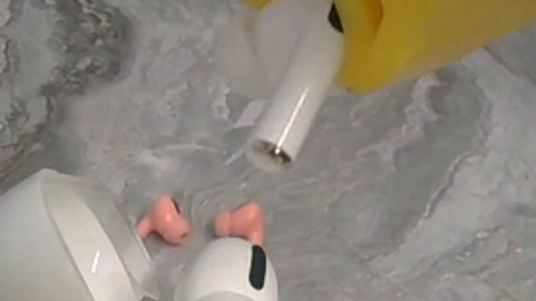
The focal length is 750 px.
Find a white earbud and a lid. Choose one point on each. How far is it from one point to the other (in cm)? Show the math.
White earbud: at (228, 284), depth ≈ 10.2 cm
Lid: at (58, 288), depth ≈ 6.7 cm
Difference across the image ≈ 1.6 cm
Depth difference = 10.2 − 6.7 = 3.5 cm
Straight-line distance = √(difference across the image² + depth difference²) = √(1.6² + 3.5²) = 3.8 cm
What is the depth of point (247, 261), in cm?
10.6
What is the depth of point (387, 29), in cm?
8.5
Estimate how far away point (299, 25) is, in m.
0.095
